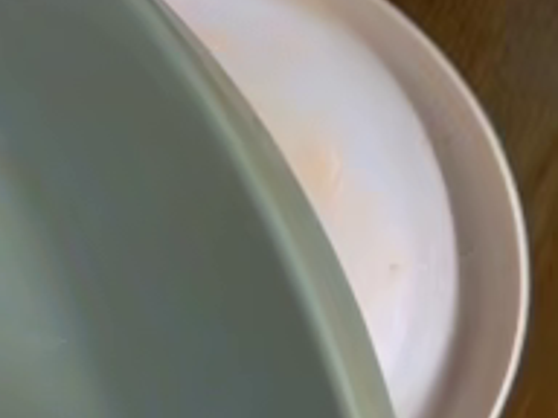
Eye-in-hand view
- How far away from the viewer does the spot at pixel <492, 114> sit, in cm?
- around 26 centimetres
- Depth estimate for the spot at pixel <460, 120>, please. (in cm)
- around 25 centimetres
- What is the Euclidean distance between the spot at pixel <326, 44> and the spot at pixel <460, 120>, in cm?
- around 4 centimetres
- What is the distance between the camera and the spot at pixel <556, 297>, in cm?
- around 27 centimetres
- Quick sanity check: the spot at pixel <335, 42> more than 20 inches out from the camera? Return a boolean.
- false
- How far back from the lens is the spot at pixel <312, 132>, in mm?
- around 264 millimetres
